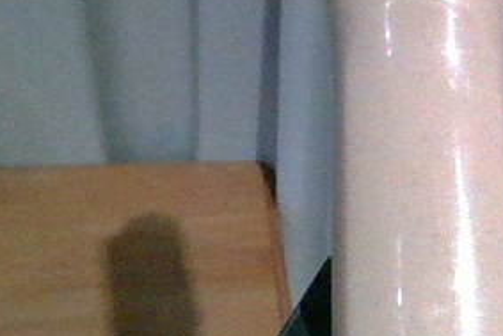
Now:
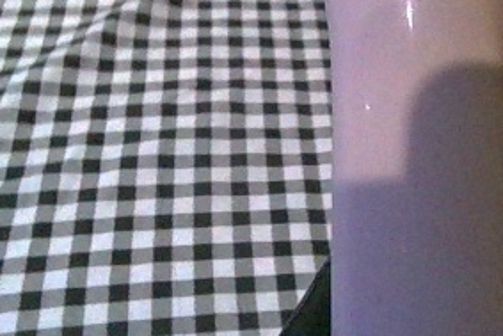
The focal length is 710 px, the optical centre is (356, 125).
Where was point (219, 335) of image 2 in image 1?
out of view
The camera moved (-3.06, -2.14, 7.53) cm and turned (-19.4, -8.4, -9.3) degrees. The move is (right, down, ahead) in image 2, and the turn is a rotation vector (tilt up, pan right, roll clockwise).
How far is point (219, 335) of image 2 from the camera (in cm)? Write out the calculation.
Match in image 1: out of view, so can't triangulate
Estimated depth ~ 34.5 cm
